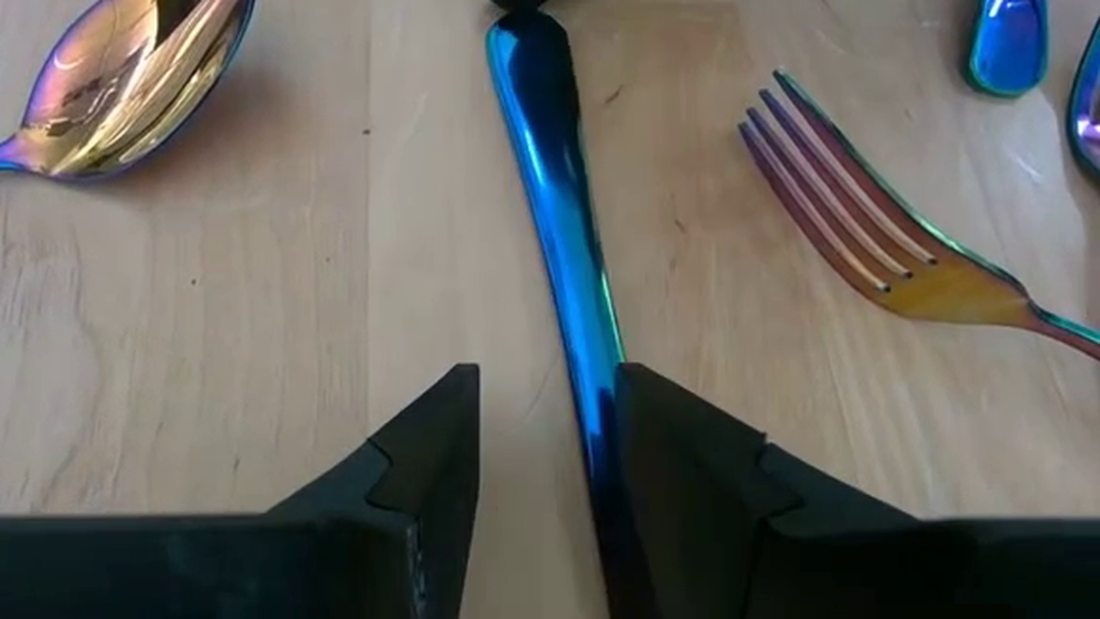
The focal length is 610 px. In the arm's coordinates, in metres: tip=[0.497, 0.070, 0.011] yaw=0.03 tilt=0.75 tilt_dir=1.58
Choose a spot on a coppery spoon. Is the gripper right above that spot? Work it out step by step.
Coppery spoon: at (131, 61)
Going straight down, the gripper lands at: (555, 402)
Error right in the picture ≈ -0.086 m
Error up in the picture ≈ 0.066 m
Picture right, in the arm's axes = (cos(yaw), sin(yaw)) = (cos(0.03), sin(0.03)) = (1.000, 0.030)
Picture up, in the arm's axes = (-sin(yaw), cos(yaw)) = (-0.030, 1.000)
Move = error right · picture right + error up · picture up = -0.086 · (1.000, 0.030) + 0.066 · (-0.030, 1.000) = (-0.088, 0.063) m
New position = tip + move = (0.497, 0.070) + (-0.088, 0.063) = (0.409, 0.133) m
Length of the move = √((-0.088)² + 0.063²) = 0.108 m
Lined up (within 0.02 m)? 0.108 ≥ 0.02, so no
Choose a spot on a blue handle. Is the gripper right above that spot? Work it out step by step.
Blue handle: at (559, 261)
Going straight down, the gripper lands at: (555, 402)
Error right in the picture ≈ 0.002 m
Error up in the picture ≈ 0.027 m
Picture right, in the arm's axes = (cos(yaw), sin(yaw)) = (cos(0.03), sin(0.03)) = (1.000, 0.030)
Picture up, in the arm's axes = (-sin(yaw), cos(yaw)) = (-0.030, 1.000)
Move = error right · picture right + error up · picture up = 0.002 · (1.000, 0.030) + 0.027 · (-0.030, 1.000) = (0.001, 0.027) m
New position = tip + move = (0.497, 0.070) + (0.001, 0.027) = (0.498, 0.097) m
Length of the move = √(0.001² + 0.027²) = 0.027 m
Lined up (within 0.02 m)? 0.027 ≥ 0.02, so no
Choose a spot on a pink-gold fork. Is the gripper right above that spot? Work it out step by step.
Pink-gold fork: at (876, 244)
Going straight down, the gripper lands at: (555, 402)
Error right in the picture ≈ 0.063 m
Error up in the picture ≈ 0.027 m
Picture right, in the arm's axes = (cos(yaw), sin(yaw)) = (cos(0.03), sin(0.03)) = (1.000, 0.030)
Picture up, in the arm's axes = (-sin(yaw), cos(yaw)) = (-0.030, 1.000)
Move = error right · picture right + error up · picture up = 0.063 · (1.000, 0.030) + 0.027 · (-0.030, 1.000) = (0.062, 0.029) m
New position = tip + move = (0.497, 0.070) + (0.062, 0.029) = (0.559, 0.099) m
Length of the move = √(0.062² + 0.029²) = 0.068 m
Lined up (within 0.02 m)? 0.068 ≥ 0.02, so no
